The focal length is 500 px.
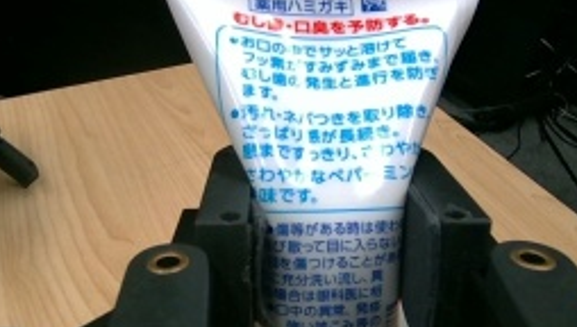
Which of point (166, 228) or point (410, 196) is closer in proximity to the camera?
point (410, 196)

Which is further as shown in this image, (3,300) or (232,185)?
(3,300)

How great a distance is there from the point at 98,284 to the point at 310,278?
0.917 ft

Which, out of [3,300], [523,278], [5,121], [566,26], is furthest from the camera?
[566,26]

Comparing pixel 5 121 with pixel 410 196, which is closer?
pixel 410 196

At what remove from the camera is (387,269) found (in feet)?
0.283

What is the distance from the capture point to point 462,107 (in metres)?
1.622

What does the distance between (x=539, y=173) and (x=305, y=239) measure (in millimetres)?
1567

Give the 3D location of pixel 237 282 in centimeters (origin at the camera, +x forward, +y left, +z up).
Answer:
(7.5, 0.8, -1.8)

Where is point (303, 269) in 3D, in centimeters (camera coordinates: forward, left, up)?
(8.4, -0.2, -1.8)

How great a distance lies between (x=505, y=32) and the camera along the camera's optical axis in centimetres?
146.1

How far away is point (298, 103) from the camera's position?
0.271 ft

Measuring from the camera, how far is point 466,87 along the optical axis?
1626 millimetres

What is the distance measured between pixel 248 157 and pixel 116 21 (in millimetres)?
765

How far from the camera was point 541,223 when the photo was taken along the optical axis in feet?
1.345

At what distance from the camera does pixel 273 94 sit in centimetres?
8.3

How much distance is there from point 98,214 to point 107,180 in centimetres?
3.7

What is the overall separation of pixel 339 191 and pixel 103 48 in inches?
30.62

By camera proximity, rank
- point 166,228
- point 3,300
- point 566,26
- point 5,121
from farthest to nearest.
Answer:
point 566,26
point 5,121
point 166,228
point 3,300

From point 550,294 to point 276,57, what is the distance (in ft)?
0.173

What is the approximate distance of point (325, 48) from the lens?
0.083 meters

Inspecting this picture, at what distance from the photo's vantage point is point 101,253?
344 mm

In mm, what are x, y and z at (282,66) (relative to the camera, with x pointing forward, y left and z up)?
(83, 1, 16)
